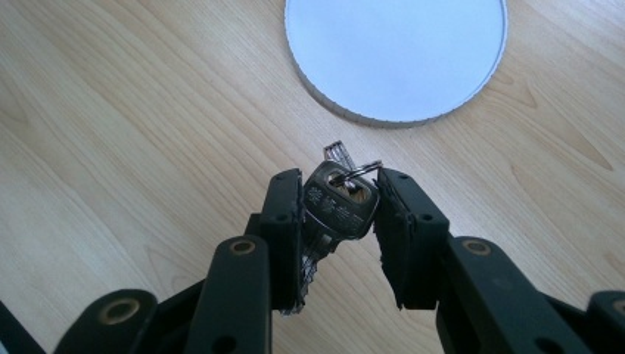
<question>The silver key at pixel column 338, row 204 to the spot at pixel column 504, row 217, how far in m? Return JSON.</question>
<answer>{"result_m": 0.198}</answer>
<question>How much farther away does the spot at pixel column 504, row 217 sit than the silver key at pixel column 338, row 204 in m? Return JSON.</question>
<answer>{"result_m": 0.143}</answer>
<question>Based on this photo, what's the distance between the spot at pixel column 16, row 31 and the spot at pixel column 389, row 105 in m? Return JSON.</question>
<answer>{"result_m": 0.305}</answer>
<question>How far does the camera sit from the spot at pixel column 389, row 105 in m? Return JSON.</question>
<answer>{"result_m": 0.234}</answer>
